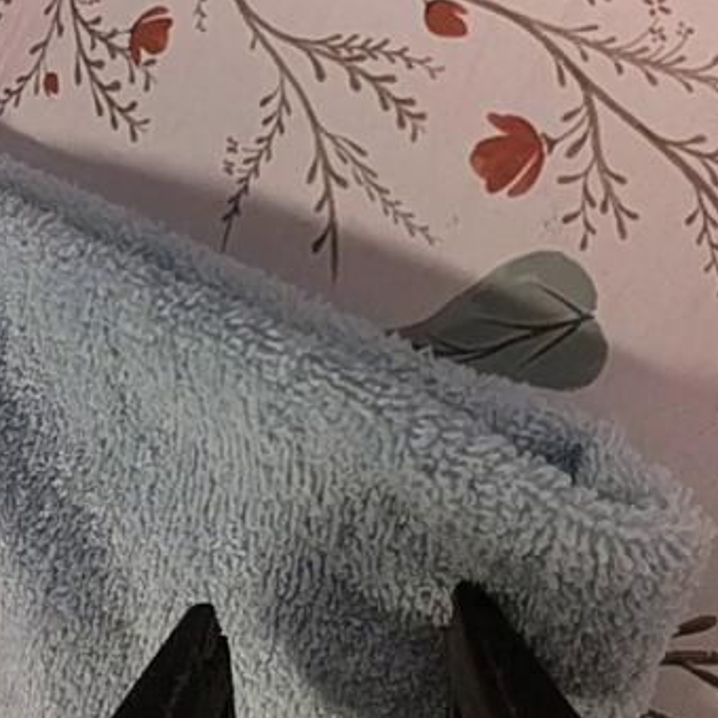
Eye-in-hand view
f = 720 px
- the pale blue terry towel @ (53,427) lateral offset from jaws (cm; positive means left): 5.1
- the pale blue terry towel depth along approach from fingertips (cm): 3.5
- vertical TCP jog to the pale blue terry towel in wrist frame (cm; use signs: + is down): -0.9
